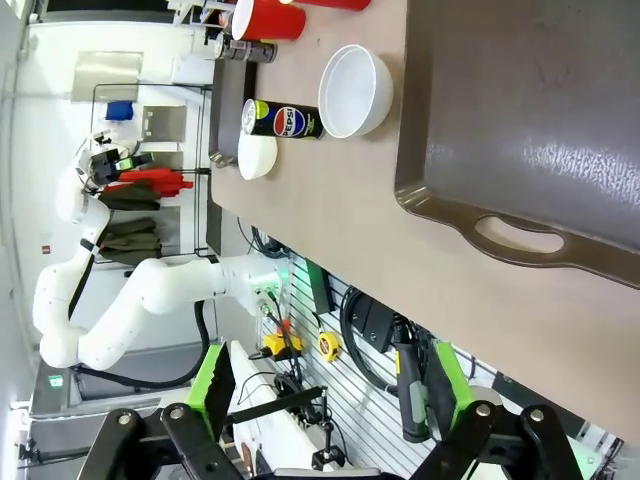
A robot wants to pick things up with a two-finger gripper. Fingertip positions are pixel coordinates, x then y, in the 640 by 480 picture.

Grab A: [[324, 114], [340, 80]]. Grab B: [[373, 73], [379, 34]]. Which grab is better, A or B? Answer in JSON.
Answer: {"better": "B", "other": "finger_hits_object"}

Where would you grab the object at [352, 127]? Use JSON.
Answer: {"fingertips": [[341, 147], [361, 114]]}

